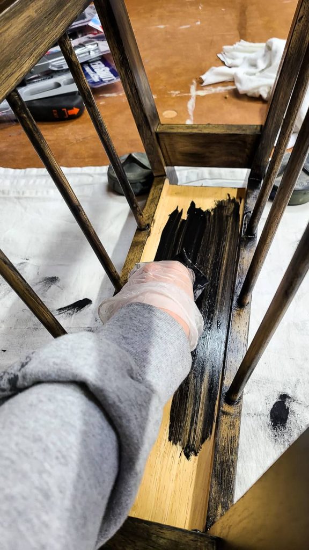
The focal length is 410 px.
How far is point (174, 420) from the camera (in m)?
0.503
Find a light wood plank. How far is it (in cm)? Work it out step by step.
Location: (166, 460)
Edge pixels: (174, 526), (184, 187)
Apparent size = sqrt((184 - 174)^2 + (526 - 187)^2) = 339 px
Real size: about 38.8 cm
Distance from the camera = focal length * real size / apparent size = 410 * 38.8 / 339 = 46.9 cm
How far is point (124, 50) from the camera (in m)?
0.567
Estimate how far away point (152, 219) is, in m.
0.700
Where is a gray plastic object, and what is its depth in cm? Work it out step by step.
Location: (133, 174)
Edge pixels: (108, 183), (150, 166)
Apparent size = sqrt((150 - 108)^2 + (183 - 166)^2) = 45 px
Real size: about 9.2 cm
Distance from the camera = focal length * real size / apparent size = 410 * 9.2 / 45 = 83.8 cm
